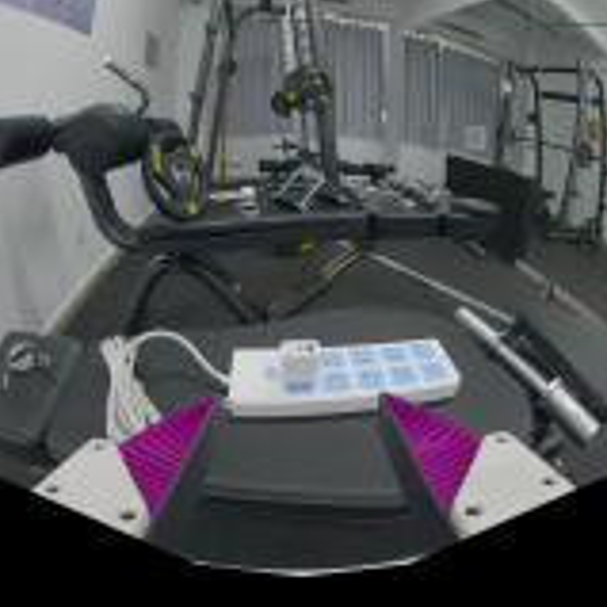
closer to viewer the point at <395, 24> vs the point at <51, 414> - the point at <51, 414>
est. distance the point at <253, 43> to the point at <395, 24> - 193 centimetres
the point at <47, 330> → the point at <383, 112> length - 457 centimetres
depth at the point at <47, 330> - 114 centimetres
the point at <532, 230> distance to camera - 311 centimetres
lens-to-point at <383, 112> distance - 400 centimetres
